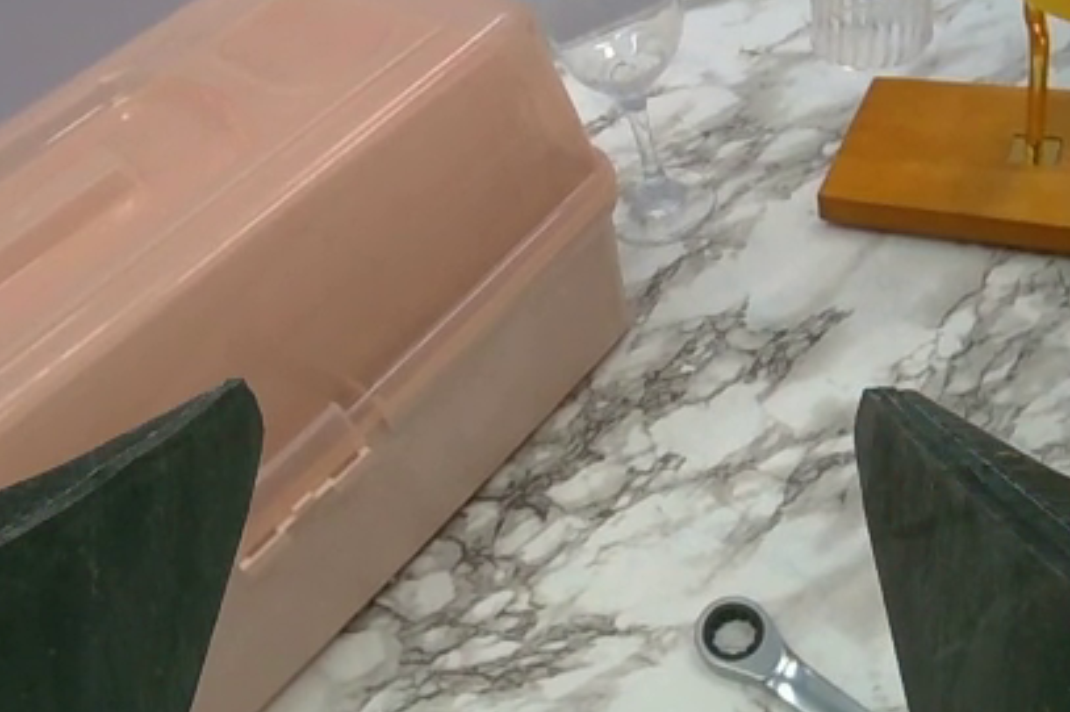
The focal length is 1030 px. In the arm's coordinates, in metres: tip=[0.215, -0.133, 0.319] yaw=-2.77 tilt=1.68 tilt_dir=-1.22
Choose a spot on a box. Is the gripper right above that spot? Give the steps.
Box: at (332, 195)
Spot straight below the gripper: below the image
Offset right in the image ≈ -0.126 m
Offset up in the image ≈ 0.216 m
Image right, in the arm's axes = (cos(yaw), sin(yaw)) = (cos(-2.77), sin(-2.77)) = (-0.932, -0.363)
Image up, in the arm's axes = (-sin(yaw), cos(yaw)) = (0.363, -0.932)
Move = offset right · image right + offset up · image up = -0.126 · (-0.932, -0.363) + 0.216 · (0.363, -0.932) = (0.196, -0.156) m
Goal = tip + move = (0.215, -0.133) + (0.196, -0.156) = (0.411, -0.289) m
Distance to move = √(0.196² + (-0.156)²) = 0.251 m
Lined up (within 0.02 m)? 0.251 ≥ 0.02, so no
